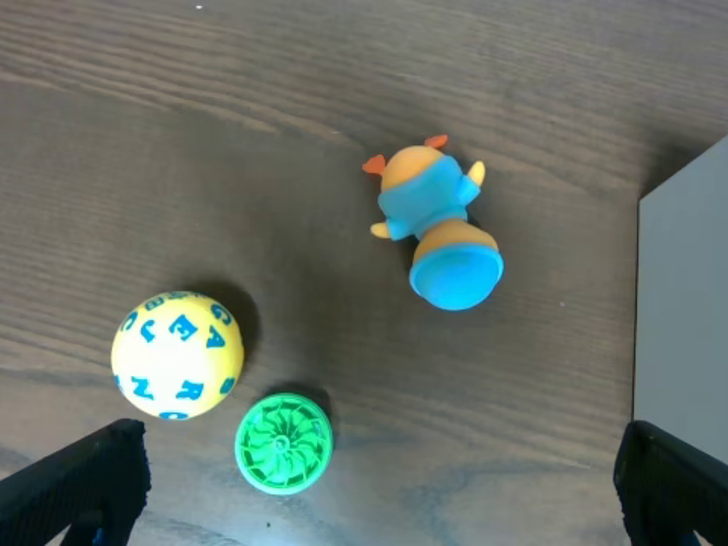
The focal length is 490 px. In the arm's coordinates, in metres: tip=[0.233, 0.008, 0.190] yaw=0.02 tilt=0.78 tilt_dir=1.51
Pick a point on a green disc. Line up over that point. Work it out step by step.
Green disc: at (284, 445)
Spot straight below the gripper: (344, 439)
Gap right in the image ≈ -0.032 m
Gap up in the image ≈ -0.002 m
Image right, in the arm's axes = (cos(yaw), sin(yaw)) = (cos(0.02), sin(0.02)) = (1.000, 0.020)
Image up, in the arm's axes = (-sin(yaw), cos(yaw)) = (-0.020, 1.000)
Move = gap right * image right + gap up * image up = -0.032 * (1.000, 0.020) + (-0.002) * (-0.020, 1.000) = (-0.032, -0.003) m
Goal = tip + move = (0.233, 0.008) + (-0.032, -0.003) = (0.201, 0.005) m
Length of the move = sqrt((-0.032)^2 + (-0.003)^2) = 0.032 m
Lined up before the move (within 0.02 m)? 0.032 >= 0.02, so no
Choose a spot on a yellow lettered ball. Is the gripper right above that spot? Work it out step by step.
Yellow lettered ball: at (178, 354)
Spot straight below the gripper: (344, 439)
Gap right in the image ≈ -0.081 m
Gap up in the image ≈ 0.039 m
Image right, in the arm's axes = (cos(yaw), sin(yaw)) = (cos(0.02), sin(0.02)) = (1.000, 0.020)
Image up, in the arm's axes = (-sin(yaw), cos(yaw)) = (-0.020, 1.000)
Move = gap right * image right + gap up * image up = -0.081 * (1.000, 0.020) + 0.039 * (-0.020, 1.000) = (-0.082, 0.037) m
Goal = tip + move = (0.233, 0.008) + (-0.082, 0.037) = (0.151, 0.045) m
Length of the move = sqrt((-0.082)^2 + 0.037^2) = 0.090 m
Lined up (within 0.02 m)? 0.090 >= 0.02, so no
